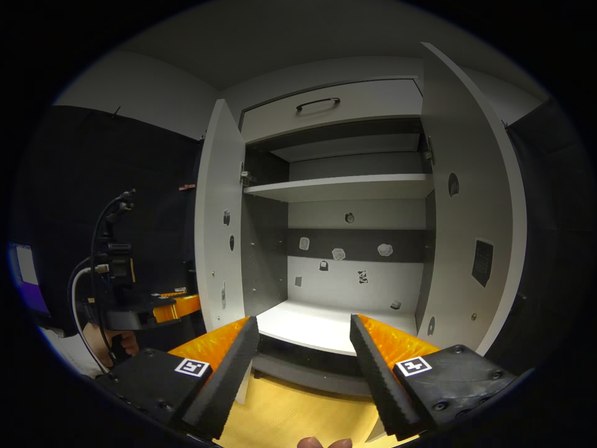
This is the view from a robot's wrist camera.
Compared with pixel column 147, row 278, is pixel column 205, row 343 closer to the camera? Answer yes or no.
Yes
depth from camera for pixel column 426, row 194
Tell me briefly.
40.4 cm or so.
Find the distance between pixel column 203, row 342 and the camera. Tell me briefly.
Approximately 8.4 cm.
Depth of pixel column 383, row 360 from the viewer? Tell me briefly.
Depth: 6.4 cm.
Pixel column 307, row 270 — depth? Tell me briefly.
Around 66.2 cm.
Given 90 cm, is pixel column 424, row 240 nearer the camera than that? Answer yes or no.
Yes
